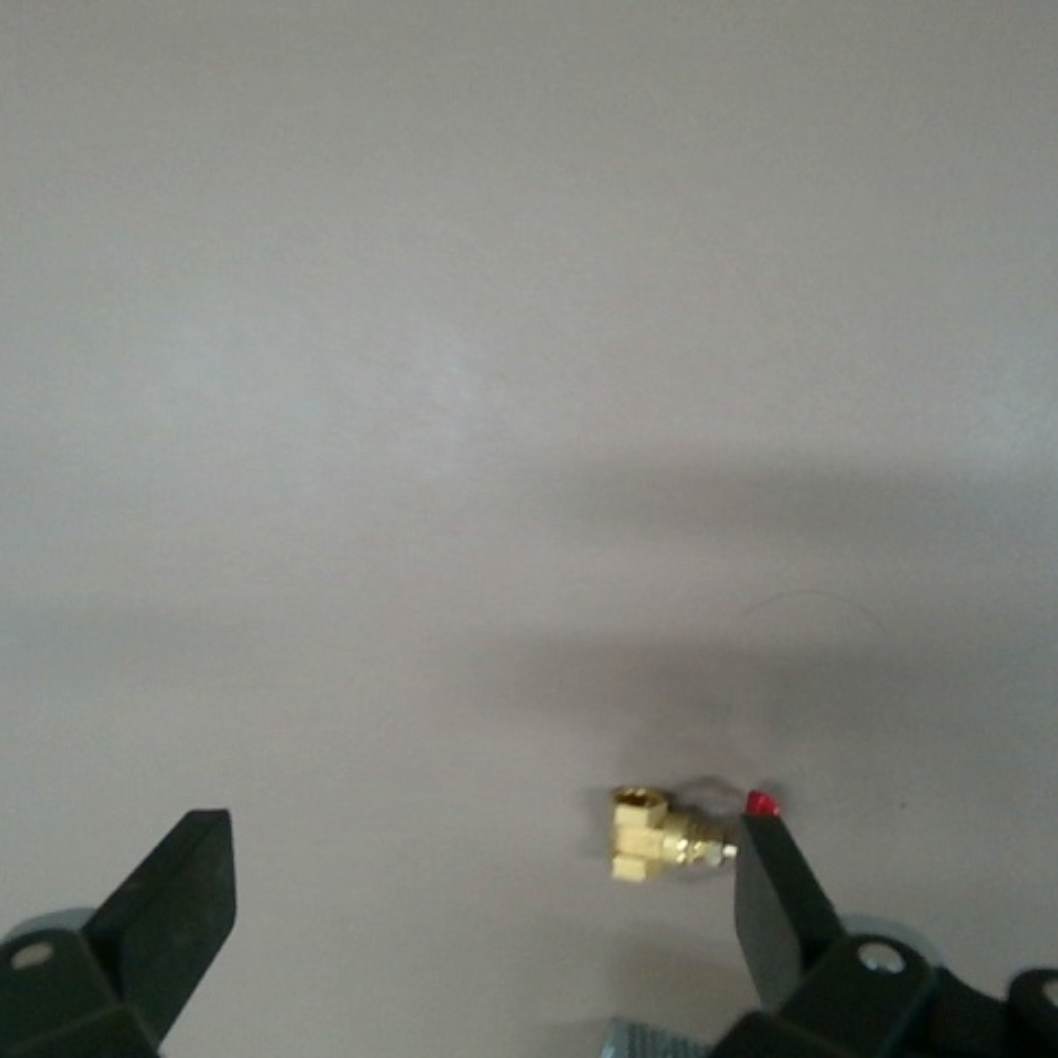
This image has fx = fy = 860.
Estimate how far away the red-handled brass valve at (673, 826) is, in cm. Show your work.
Actual size ≈ 3.4 cm
Endpoints: (673, 796), (673, 869)
Apparent size = 869 − 796 = 73 px
Depth = focal length × actual size / apparent size = 860 × 3.4 / 73 = 40.1 cm
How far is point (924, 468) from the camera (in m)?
0.372
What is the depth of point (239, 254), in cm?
38.4
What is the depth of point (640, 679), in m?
0.390
